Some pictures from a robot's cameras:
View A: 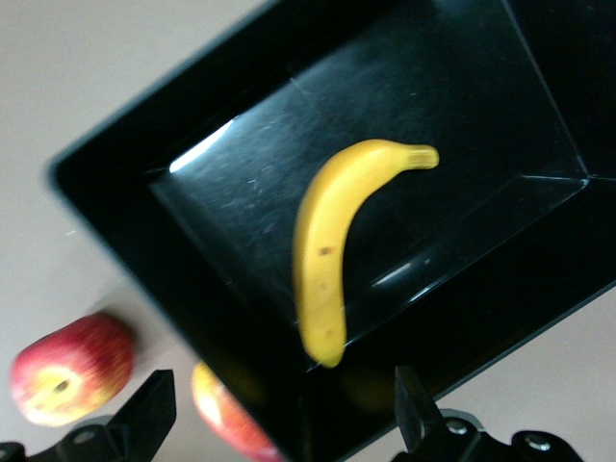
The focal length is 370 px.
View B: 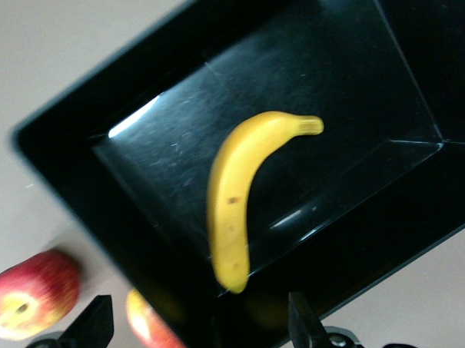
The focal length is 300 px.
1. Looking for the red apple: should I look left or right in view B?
Left.
